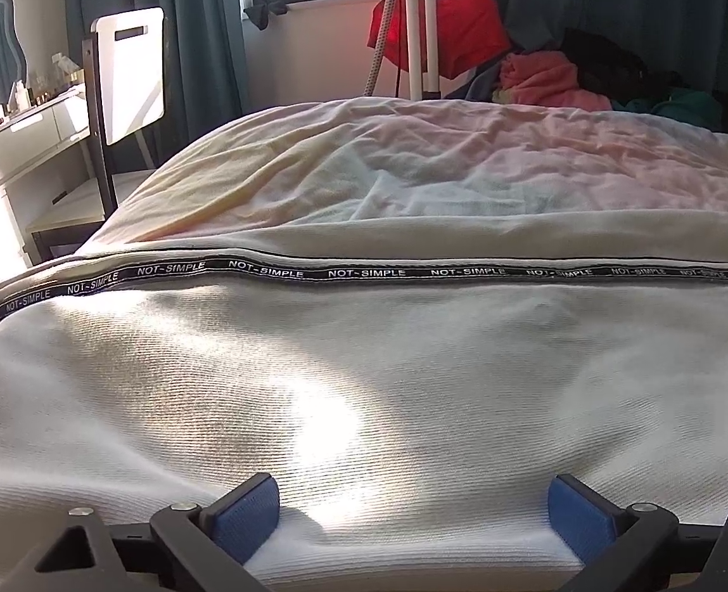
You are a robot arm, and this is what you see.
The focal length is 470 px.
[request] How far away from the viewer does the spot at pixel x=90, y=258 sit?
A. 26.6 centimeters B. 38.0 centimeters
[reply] A
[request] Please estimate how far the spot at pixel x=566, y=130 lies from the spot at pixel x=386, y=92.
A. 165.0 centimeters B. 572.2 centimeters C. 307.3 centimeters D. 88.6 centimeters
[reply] D
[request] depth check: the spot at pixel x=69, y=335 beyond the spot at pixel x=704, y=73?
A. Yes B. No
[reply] B
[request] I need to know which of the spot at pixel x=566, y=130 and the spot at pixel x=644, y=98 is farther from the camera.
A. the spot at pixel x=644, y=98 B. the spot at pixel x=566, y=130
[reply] A
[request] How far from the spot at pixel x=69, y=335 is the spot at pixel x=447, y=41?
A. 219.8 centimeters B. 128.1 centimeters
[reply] B
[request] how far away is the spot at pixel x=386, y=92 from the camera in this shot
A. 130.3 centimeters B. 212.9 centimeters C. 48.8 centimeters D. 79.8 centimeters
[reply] A
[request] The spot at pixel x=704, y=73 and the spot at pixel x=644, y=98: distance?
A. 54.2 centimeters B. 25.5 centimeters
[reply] A
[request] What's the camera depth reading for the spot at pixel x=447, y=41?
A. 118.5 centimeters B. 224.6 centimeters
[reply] A
